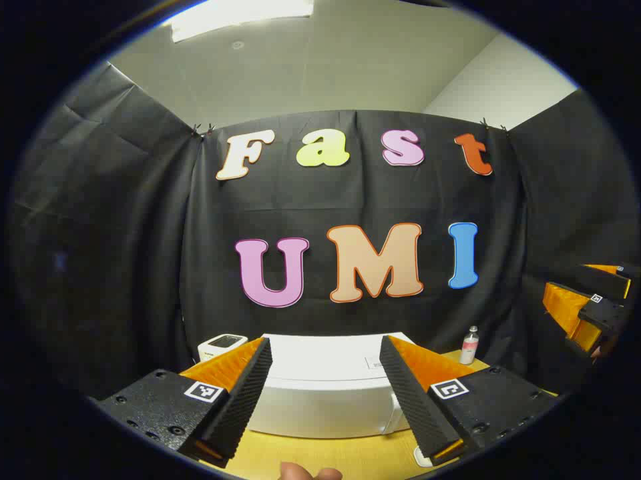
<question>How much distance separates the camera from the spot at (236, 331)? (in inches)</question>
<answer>30.8 in.</answer>
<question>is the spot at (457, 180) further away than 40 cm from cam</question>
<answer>Yes.</answer>
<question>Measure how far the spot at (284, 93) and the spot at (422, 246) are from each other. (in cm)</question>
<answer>189.0 cm.</answer>
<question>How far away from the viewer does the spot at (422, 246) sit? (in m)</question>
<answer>0.743 m.</answer>
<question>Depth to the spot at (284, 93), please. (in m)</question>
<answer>1.507 m.</answer>
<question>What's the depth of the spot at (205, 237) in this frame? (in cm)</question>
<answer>86.9 cm.</answer>
